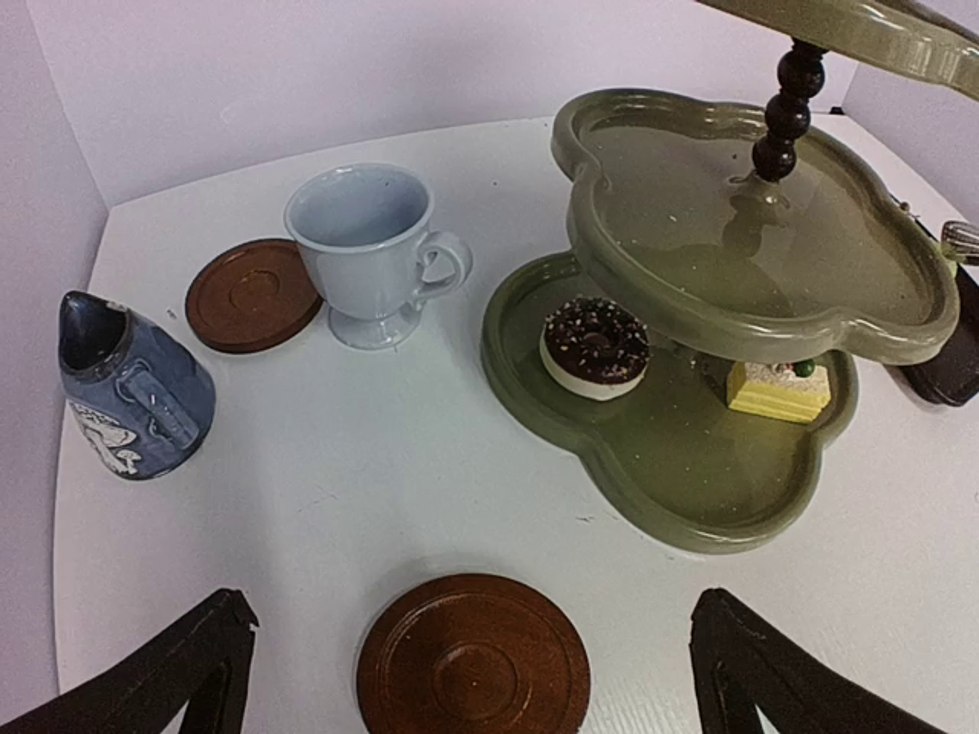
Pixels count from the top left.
To line up with the yellow cake, should the gripper slide right or left?
A: left B: right
Answer: B
In terms of the image's left and right, which way does the yellow cake go to reach the mug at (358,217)?
A: right B: left
Answer: B
Moving 10 cm along the pointing direction, do the gripper's fingertips overshoot the mug?
A: No B: Yes
Answer: A
